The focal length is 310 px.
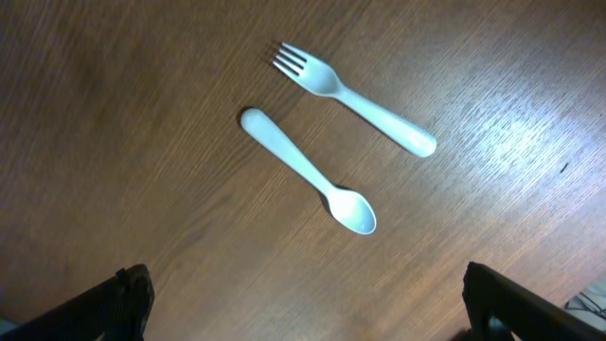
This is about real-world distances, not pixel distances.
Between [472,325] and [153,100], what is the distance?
0.875 ft

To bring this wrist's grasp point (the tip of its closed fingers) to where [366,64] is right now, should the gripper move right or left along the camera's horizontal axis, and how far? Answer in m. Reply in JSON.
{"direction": "right", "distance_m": 0.055}

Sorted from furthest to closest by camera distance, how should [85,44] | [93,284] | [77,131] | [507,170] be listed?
[93,284]
[507,170]
[77,131]
[85,44]

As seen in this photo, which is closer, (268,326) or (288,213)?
(288,213)

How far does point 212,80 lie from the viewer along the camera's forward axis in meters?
0.26

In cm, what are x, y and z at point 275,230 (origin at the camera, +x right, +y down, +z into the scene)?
(-2.5, 6.1, 30.6)

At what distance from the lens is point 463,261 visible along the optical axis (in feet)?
1.07

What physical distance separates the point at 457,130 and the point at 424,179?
53 mm

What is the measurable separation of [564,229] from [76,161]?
1.589ft

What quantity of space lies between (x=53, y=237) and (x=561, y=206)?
51.0 centimetres

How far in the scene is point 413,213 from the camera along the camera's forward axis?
30.3cm

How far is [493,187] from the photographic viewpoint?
0.29 m

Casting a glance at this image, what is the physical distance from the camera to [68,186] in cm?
28.7

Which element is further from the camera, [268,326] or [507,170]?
[268,326]

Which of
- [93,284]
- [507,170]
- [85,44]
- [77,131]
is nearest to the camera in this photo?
[85,44]

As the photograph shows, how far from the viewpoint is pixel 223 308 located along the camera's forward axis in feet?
1.11

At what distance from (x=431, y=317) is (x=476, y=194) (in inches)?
6.21

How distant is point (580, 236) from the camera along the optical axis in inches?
12.49

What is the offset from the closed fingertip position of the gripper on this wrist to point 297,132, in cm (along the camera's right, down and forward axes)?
(-0.2, -6.8, 17.7)

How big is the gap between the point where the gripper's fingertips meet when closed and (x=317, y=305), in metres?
0.27

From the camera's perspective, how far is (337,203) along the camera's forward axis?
0.951 ft

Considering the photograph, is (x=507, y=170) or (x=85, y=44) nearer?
(x=85, y=44)

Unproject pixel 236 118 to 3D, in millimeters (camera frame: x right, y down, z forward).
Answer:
(-56, -44, 267)

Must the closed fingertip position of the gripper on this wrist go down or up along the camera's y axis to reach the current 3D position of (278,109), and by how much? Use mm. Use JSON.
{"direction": "up", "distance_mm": 86}

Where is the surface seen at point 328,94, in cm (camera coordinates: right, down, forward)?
(2.3, -6.2, 25.4)

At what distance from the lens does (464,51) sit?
0.826ft

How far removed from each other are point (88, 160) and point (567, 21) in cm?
42.5
